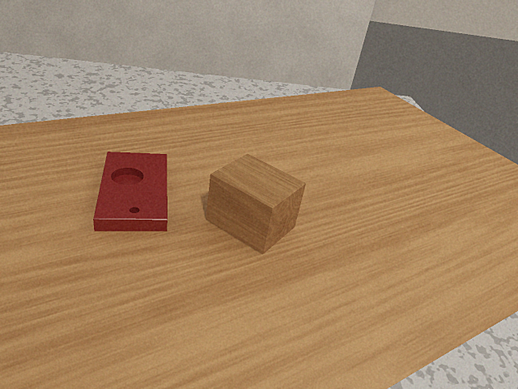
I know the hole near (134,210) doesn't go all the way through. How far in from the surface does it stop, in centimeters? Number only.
0.4
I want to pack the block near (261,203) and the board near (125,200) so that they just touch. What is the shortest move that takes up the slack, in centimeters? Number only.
2.7
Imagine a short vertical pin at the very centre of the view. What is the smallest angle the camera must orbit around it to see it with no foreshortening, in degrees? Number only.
35
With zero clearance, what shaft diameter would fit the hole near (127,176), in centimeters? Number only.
2.3
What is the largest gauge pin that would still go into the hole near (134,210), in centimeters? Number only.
0.7
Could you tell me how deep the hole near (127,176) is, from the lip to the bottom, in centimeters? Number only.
0.6
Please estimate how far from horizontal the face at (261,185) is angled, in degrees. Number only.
0
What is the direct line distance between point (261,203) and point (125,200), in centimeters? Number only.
9.6
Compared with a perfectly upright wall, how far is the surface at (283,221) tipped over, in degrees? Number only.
0
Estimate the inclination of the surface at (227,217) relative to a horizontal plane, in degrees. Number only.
90
